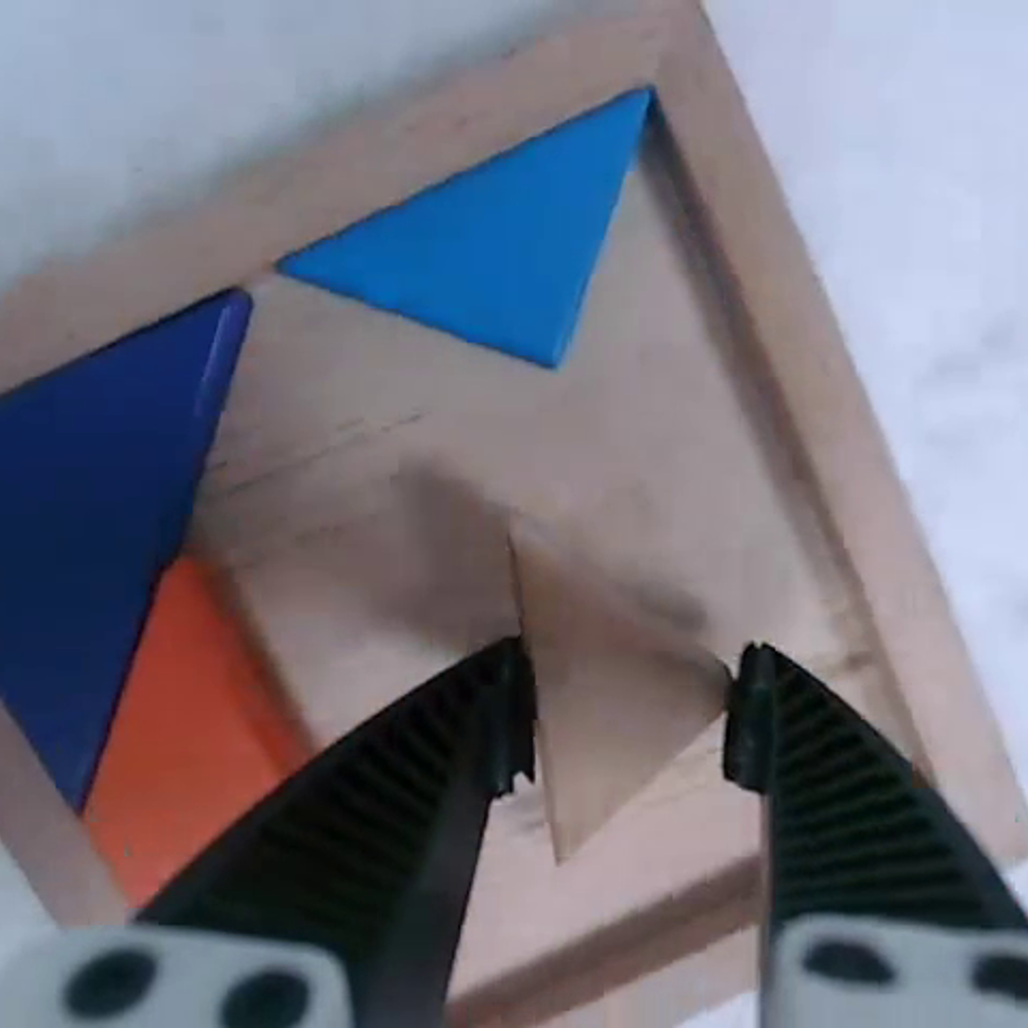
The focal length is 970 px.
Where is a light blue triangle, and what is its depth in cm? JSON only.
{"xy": [495, 236], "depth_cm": 12.8}
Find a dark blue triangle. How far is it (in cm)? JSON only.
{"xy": [56, 517], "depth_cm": 12.4}
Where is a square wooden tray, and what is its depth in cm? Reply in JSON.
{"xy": [849, 472], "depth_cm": 14.3}
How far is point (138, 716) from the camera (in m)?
0.130
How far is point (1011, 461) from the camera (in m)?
0.159
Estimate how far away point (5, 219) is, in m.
0.126
